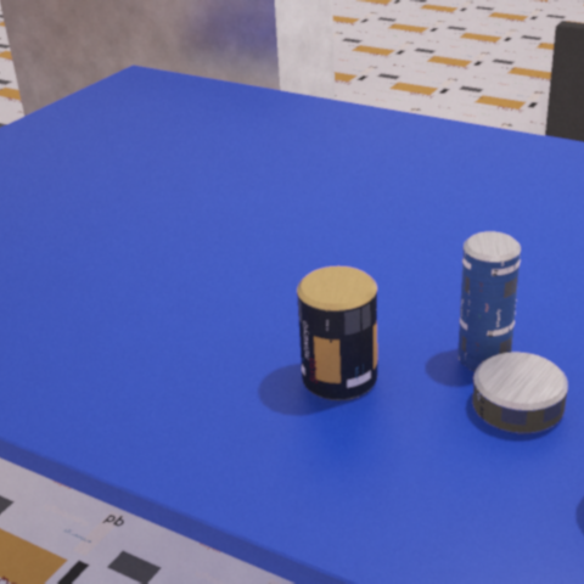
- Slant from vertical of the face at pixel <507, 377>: 90 deg
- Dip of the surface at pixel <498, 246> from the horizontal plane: 0 deg
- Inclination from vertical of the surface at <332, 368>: 0 deg
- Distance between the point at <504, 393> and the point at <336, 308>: 0.169 m
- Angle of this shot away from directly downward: 58 deg
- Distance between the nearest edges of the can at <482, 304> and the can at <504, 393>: 0.009 m
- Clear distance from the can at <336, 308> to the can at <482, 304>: 0.084 m
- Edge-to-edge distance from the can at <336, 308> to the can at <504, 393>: 0.094 m
